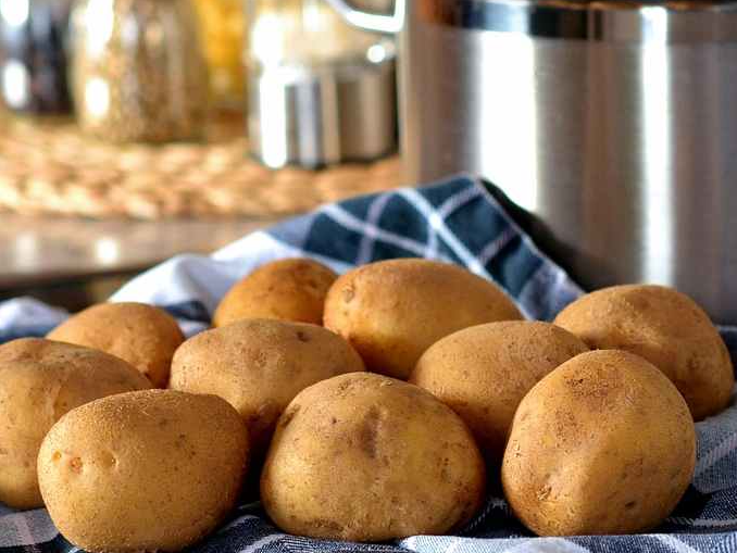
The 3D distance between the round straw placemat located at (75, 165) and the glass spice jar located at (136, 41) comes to 7.4 cm.
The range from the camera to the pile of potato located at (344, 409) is 80.0 cm.
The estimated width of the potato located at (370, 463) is 6.5 cm.
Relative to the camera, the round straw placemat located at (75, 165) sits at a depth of 134.8 cm.
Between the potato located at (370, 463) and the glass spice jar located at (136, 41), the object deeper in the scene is the glass spice jar.
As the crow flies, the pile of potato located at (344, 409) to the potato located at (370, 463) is 2.0 cm.
